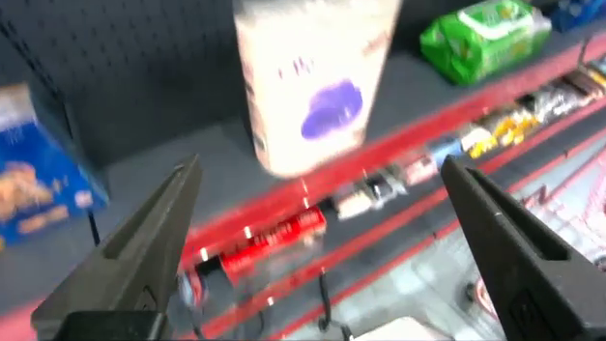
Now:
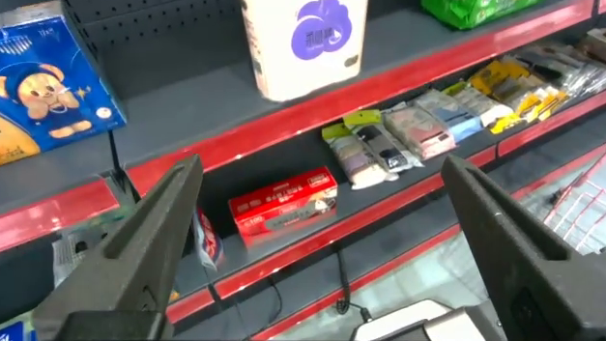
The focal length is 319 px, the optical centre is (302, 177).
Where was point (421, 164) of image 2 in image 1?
[405, 191]
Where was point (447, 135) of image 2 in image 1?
[429, 160]
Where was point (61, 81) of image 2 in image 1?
[32, 178]
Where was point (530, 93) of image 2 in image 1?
[507, 117]
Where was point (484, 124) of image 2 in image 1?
[464, 148]
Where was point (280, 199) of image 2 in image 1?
[268, 239]
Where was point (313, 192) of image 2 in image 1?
[302, 230]
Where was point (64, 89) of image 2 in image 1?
[36, 185]
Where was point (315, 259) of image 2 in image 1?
hidden
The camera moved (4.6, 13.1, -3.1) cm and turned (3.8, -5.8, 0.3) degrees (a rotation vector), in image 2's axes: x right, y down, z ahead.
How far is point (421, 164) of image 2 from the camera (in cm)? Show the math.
In image 1: (405, 191)
Lens distortion: small
Corrected for the turn = (405, 191) rotated by (-3.8, 5.8, -0.3) degrees = (443, 213)
Shift in y = 213 - 164 = 49 px
Pixels from centre = 213 - 177 = 36 px
Depth = (focal length * move down - pixels from centre * move ahead) / shift = (319 * 13.1 - 36 * (-3.1)) / 49 = (4178.9 - (-111.6)) / 49 = 4290.5 / 49 = 87.6 cm
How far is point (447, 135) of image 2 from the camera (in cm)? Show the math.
In image 1: (429, 160)
Lens distortion: small
Corrected for the turn = (429, 160) rotated by (-3.8, 5.8, -0.3) degrees = (468, 180)
Shift in y = 180 - 135 = 45 px
Pixels from centre = 180 - 177 = 3 px
Depth = (focal length * move down - pixels from centre * move ahead) / shift = (319 * 13.1 - 3 * (-3.1)) / 45 = (4178.9 - (-9.3)) / 45 = 4188.2 / 45 = 93.1 cm
